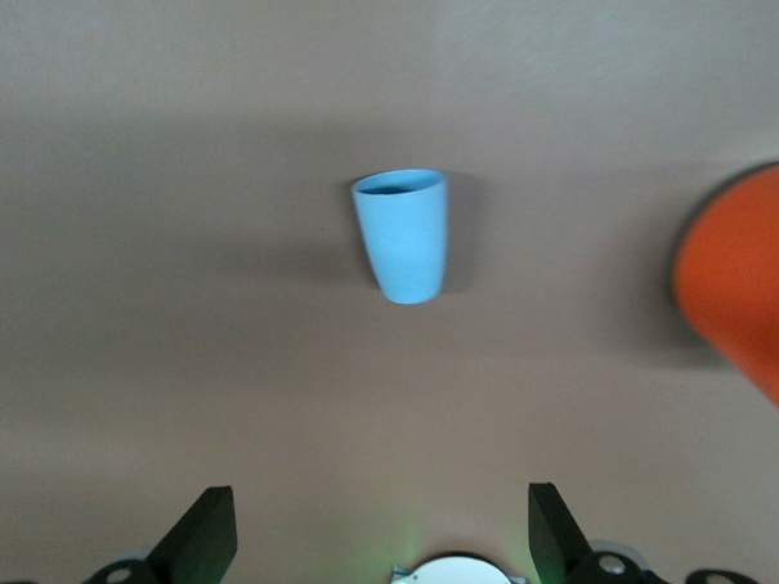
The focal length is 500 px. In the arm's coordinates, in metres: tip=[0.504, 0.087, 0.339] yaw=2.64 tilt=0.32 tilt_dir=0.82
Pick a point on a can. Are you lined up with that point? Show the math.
Can: pixel (760, 290)
Where the gripper would land: (424, 244)
Offset right in the image ≈ 0.241 m
Offset up in the image ≈ -0.011 m
Image right, in the arm's axes = (cos(yaw), sin(yaw)) = (cos(2.64), sin(2.64)) = (-0.877, 0.481)
Image up, in the arm's axes = (-sin(yaw), cos(yaw)) = (-0.481, -0.877)
Move = offset right × image right + offset up × image up = 0.241 × (-0.877, 0.481) + (-0.011) × (-0.481, -0.877) = (-0.206, 0.126) m
Goal = tip + move = (0.504, 0.087) + (-0.206, 0.126) = (0.298, 0.213) m
Length of the move = √((-0.206)² + 0.126²) = 0.241 m
Lined up (within 0.02 m)? 0.241 ≥ 0.02, so no
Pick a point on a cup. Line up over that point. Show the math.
Cup: pixel (403, 236)
Where the gripper would land: (424, 244)
Offset right in the image ≈ -0.017 m
Offset up in the image ≈ 0.009 m
Image right, in the arm's axes = (cos(yaw), sin(yaw)) = (cos(2.64), sin(2.64)) = (-0.877, 0.481)
Image up, in the arm's axes = (-sin(yaw), cos(yaw)) = (-0.481, -0.877)
Move = offset right × image right + offset up × image up = -0.017 × (-0.877, 0.481) + 0.009 × (-0.481, -0.877) = (0.011, -0.016) m
Goal = tip + move = (0.504, 0.087) + (0.011, -0.016) = (0.515, 0.071) m
Length of the move = √(0.011² + (-0.016)²) = 0.019 m
Lined up to begin with (within 0.02 m)? 0.019 < 0.02, so yes
